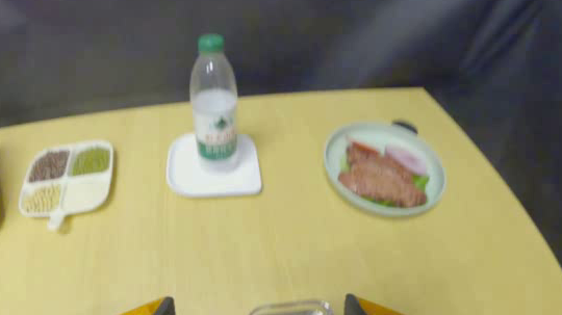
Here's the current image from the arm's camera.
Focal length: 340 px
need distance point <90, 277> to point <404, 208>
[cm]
Somewhere around 43.0 centimetres.
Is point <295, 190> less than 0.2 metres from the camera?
No.
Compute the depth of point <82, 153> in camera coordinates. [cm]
49.3 centimetres from the camera.
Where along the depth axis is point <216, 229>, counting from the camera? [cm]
Roughly 43.1 centimetres from the viewpoint.
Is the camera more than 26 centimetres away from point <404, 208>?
Yes.
